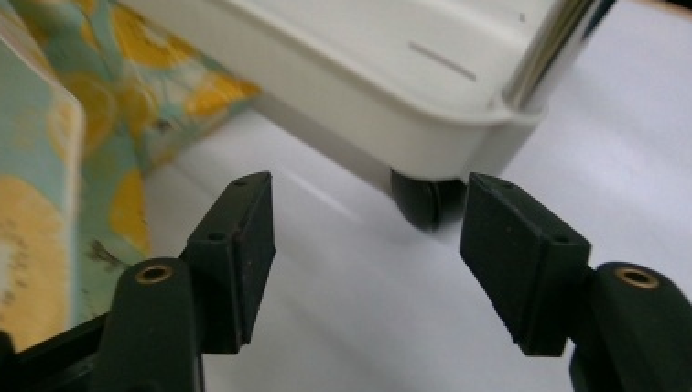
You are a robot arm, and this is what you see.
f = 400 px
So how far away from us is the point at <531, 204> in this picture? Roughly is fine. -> The depth is 8 cm.
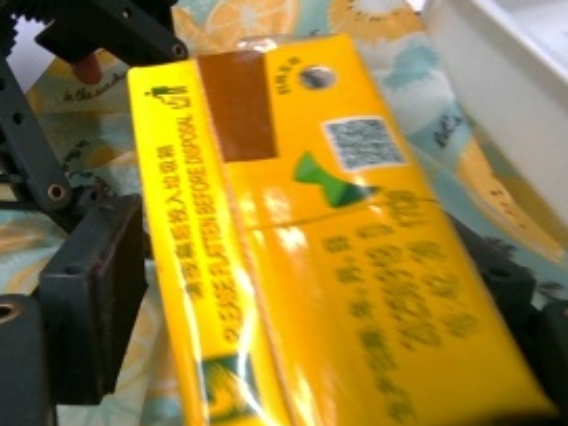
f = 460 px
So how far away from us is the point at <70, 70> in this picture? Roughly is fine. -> The depth is 20 cm.
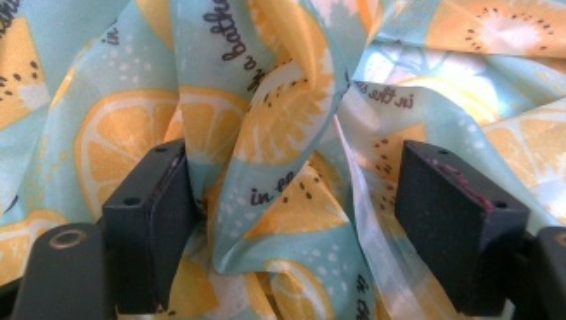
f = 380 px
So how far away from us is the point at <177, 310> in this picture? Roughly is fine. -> The depth is 8 cm.
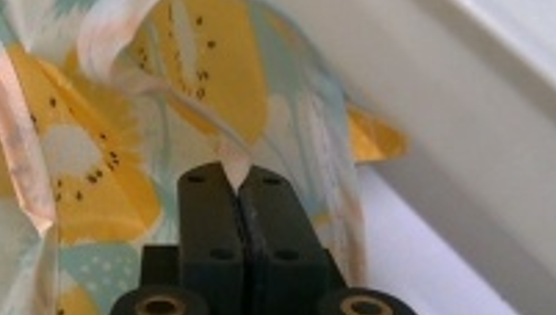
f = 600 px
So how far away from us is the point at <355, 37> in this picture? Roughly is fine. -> The depth is 13 cm.
